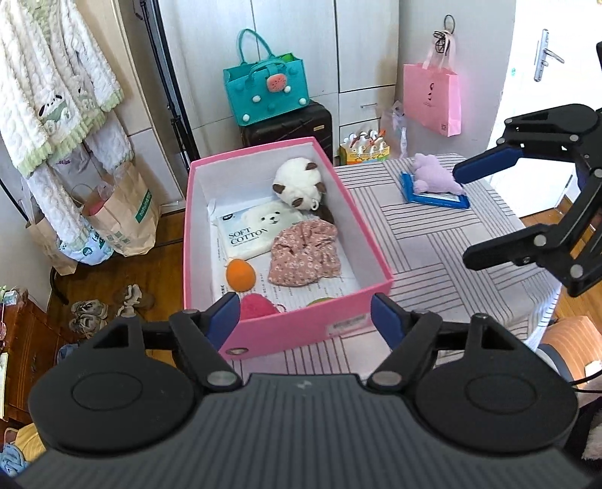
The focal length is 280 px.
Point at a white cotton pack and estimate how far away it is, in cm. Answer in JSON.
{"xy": [247, 231], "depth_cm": 42.3}
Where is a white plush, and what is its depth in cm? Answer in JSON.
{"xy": [297, 180], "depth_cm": 42.1}
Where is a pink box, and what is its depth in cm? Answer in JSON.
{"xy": [239, 175], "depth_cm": 45.3}
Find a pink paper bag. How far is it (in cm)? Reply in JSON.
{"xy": [431, 88], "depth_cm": 94.9}
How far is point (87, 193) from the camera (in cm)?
112.4
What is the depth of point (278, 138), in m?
1.02
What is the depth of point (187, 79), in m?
0.91
